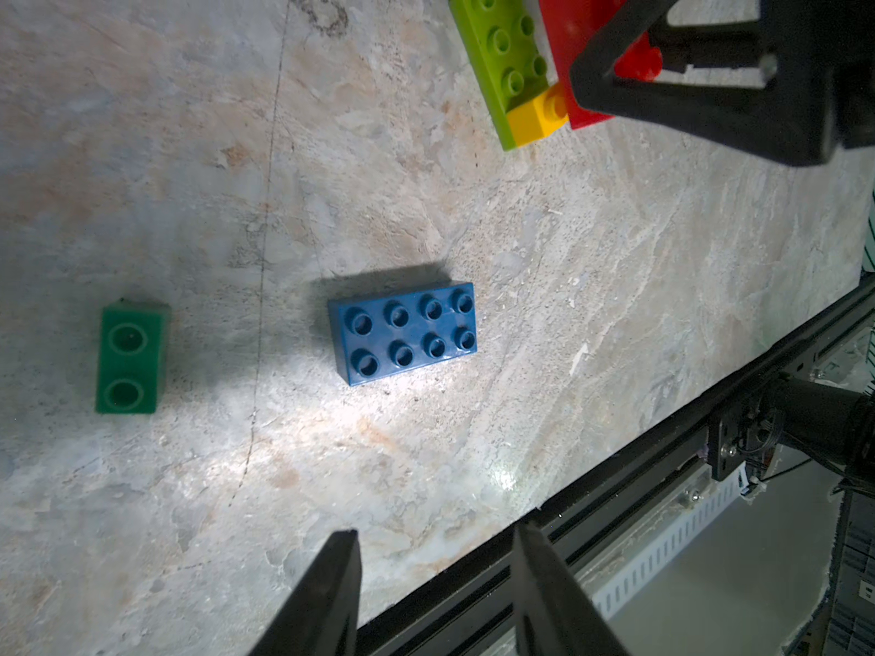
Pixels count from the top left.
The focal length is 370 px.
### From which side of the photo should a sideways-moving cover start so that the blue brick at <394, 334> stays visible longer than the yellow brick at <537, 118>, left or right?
Right

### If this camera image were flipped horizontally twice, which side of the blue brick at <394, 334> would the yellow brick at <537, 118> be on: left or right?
Right

